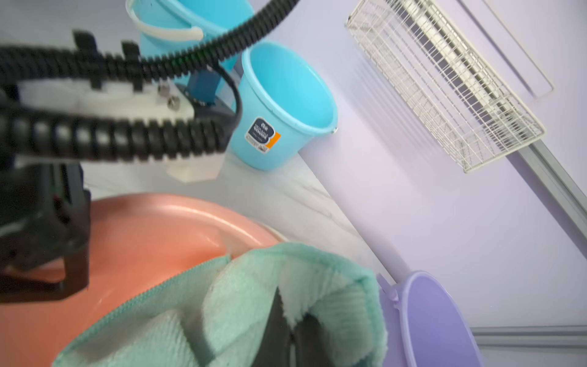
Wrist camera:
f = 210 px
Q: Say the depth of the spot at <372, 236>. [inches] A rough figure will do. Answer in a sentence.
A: The spot at <372, 236> sits 24 inches from the camera.
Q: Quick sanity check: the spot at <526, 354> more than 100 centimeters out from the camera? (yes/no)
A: No.
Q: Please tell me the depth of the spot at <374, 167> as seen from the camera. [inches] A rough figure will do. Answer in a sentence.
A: The estimated depth of the spot at <374, 167> from the camera is 21 inches.
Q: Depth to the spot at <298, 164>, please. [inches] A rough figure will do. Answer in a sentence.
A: The estimated depth of the spot at <298, 164> from the camera is 23 inches.
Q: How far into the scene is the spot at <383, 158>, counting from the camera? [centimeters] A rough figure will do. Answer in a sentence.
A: The depth of the spot at <383, 158> is 51 centimeters.
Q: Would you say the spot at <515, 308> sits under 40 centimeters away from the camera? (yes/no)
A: No.
